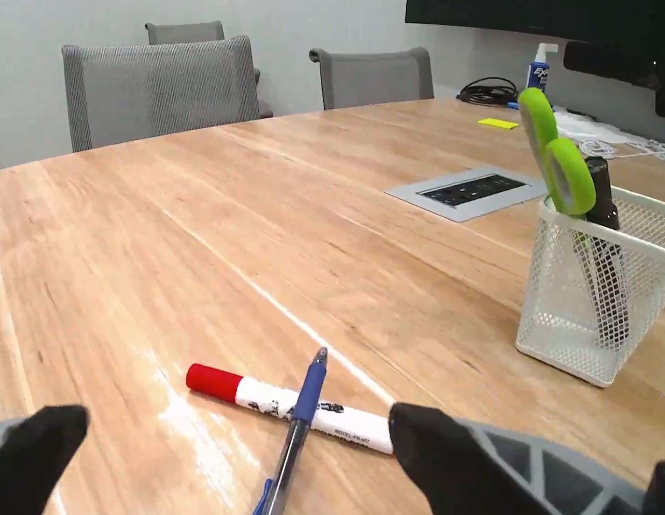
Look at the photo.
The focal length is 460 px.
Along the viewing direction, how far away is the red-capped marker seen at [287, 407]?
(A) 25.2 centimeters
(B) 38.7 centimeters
A

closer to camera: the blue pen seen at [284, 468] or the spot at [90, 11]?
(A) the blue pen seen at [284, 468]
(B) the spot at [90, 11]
A

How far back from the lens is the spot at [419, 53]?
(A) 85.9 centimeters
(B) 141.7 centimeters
B

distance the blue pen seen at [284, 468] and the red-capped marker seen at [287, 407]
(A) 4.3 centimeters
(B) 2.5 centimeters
A

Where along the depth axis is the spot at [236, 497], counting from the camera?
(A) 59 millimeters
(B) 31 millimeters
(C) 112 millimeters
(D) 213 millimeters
D

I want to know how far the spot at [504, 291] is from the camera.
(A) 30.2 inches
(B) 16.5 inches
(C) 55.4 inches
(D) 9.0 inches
B

